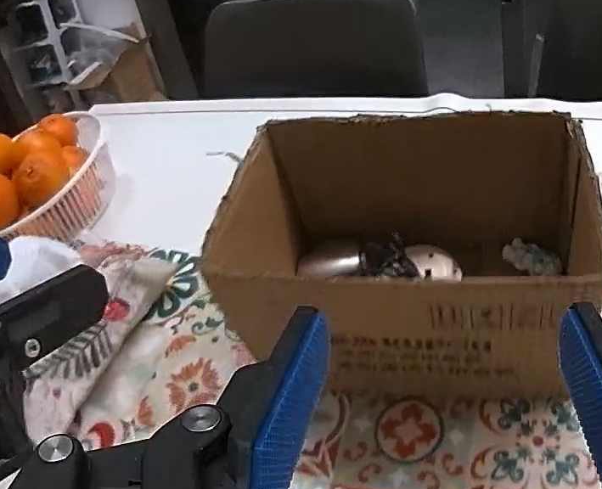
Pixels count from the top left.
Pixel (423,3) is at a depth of 2584mm.
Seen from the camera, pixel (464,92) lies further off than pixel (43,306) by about 1728mm.
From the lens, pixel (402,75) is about 695mm away.
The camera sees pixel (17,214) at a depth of 565mm.
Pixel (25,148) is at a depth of 582mm.
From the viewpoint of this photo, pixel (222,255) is 332mm away.
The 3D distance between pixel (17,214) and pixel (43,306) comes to 504mm.
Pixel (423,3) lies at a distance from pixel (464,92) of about 1024mm.
